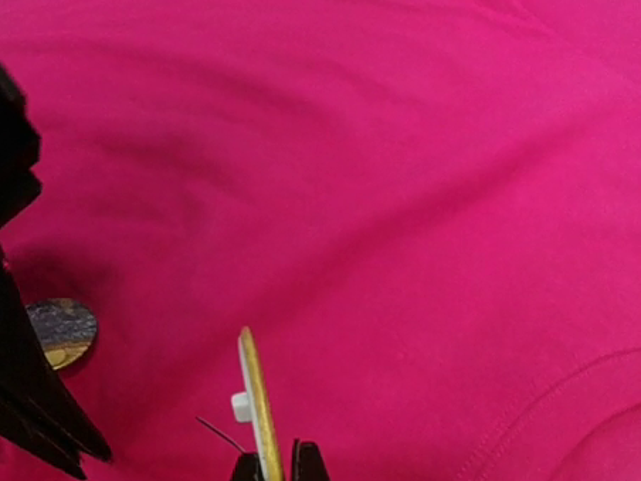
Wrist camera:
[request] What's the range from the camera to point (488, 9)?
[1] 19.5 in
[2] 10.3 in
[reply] [2]
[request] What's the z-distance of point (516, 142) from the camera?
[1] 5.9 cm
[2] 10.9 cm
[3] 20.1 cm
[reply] [3]
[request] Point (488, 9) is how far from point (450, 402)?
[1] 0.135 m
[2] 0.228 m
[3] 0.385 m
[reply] [2]
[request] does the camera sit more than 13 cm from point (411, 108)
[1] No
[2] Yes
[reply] [2]
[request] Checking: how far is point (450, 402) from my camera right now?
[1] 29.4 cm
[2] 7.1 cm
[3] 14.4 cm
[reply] [3]
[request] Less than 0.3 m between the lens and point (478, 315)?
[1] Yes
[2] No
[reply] [1]
